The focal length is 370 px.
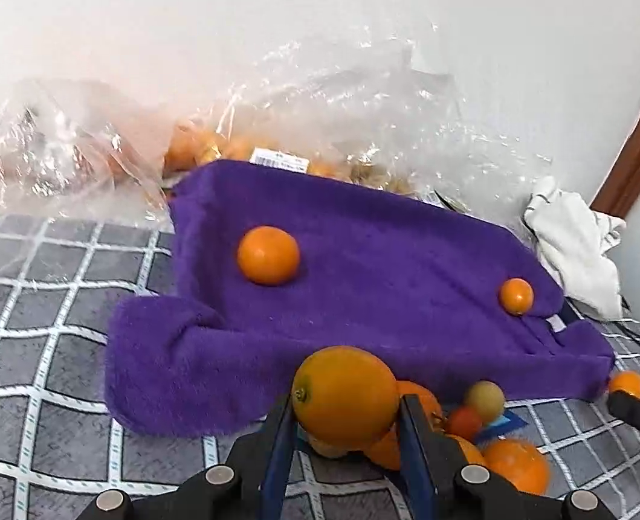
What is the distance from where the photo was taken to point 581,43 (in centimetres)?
40.2

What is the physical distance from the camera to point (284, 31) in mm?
364

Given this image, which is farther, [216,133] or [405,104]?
[405,104]

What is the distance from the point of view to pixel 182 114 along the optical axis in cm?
38.7

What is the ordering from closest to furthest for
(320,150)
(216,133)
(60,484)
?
1. (60,484)
2. (216,133)
3. (320,150)

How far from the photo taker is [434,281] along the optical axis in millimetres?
308

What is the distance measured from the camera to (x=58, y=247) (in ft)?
0.675

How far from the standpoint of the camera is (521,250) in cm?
37.2

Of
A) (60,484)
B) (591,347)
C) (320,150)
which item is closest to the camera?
(60,484)

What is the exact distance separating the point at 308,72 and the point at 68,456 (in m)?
0.403

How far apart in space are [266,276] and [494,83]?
435 mm

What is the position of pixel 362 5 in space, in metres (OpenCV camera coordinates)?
(0.042, -0.300, 0.358)

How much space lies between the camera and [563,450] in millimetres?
188

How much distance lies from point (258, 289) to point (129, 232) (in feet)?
0.345

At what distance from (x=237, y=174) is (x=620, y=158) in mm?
708

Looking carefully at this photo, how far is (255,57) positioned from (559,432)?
46.0cm

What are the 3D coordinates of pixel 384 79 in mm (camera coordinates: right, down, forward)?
(73, -219, 407)

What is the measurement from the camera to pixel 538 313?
0.306 metres

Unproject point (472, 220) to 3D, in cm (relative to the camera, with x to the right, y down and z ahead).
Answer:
(16.5, -4.6, 38.2)

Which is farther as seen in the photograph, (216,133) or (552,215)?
(552,215)

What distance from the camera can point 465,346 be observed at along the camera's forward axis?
0.809 feet

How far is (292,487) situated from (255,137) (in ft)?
1.082

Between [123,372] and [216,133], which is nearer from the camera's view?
[123,372]
